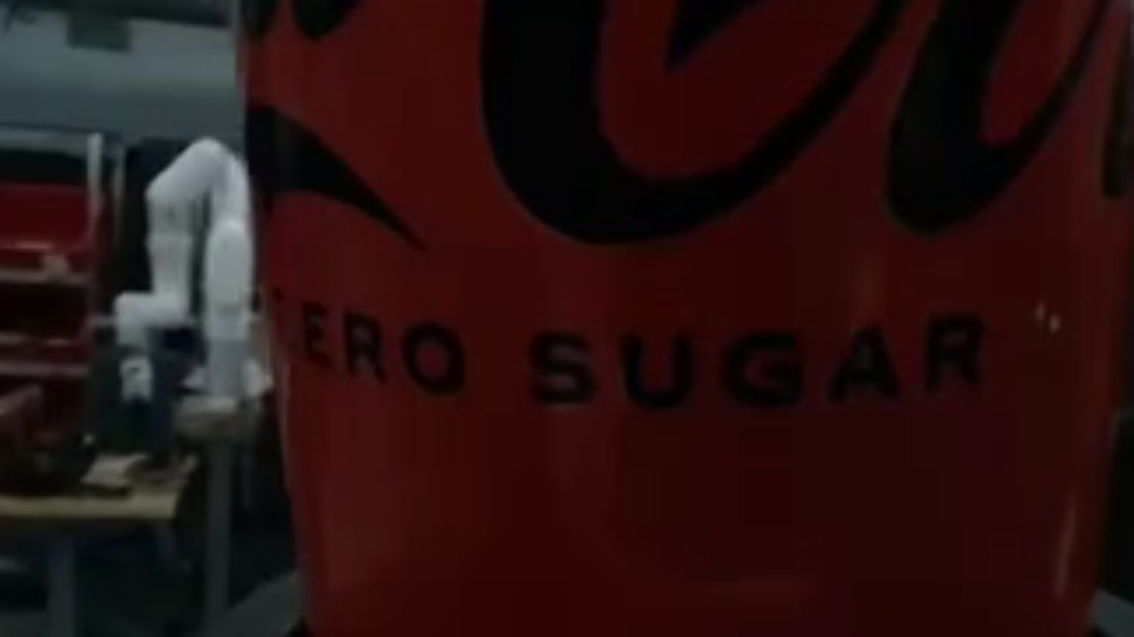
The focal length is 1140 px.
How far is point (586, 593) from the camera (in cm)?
7.2
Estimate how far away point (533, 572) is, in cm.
7.2
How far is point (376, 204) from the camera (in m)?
0.069
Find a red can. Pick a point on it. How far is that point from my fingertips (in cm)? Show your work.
Where the fingertips would meet: pixel (683, 635), depth ≈ 11.0 cm
Red can: pixel (698, 54), depth ≈ 6.2 cm
Ahead = object depth − fingertip depth = 6.2 − 11.0 = -4.8 cm
Right of the fingertips ≈ -0.4 cm
Down from the fingertips ≈ -4.0 cm
Total distance = √(ahead² + right² + down²) = √((-4.8)² + (-0.4)² + (-4.0)²) = 6.3 cm
